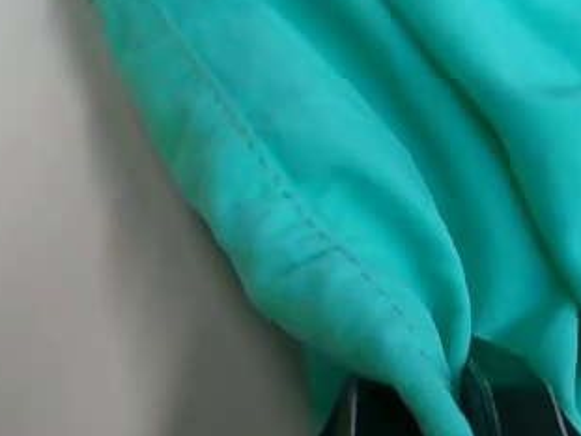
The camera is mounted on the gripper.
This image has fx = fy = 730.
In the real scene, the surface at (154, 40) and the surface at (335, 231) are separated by 4cm, point to point.
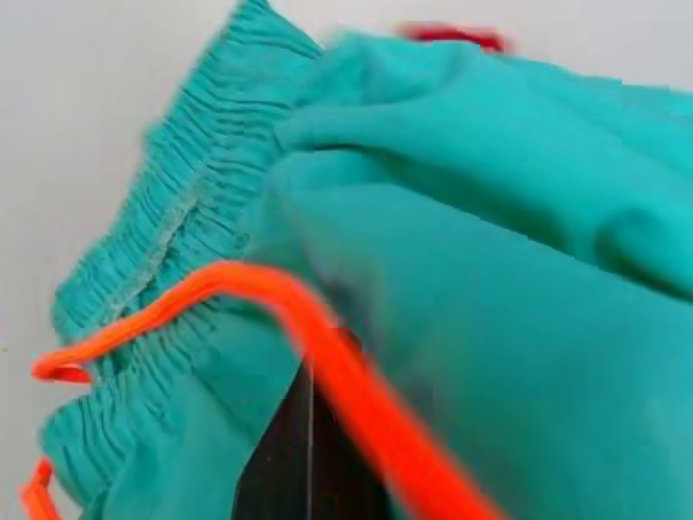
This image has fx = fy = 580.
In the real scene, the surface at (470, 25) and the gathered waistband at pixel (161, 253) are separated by 16cm, point to point.
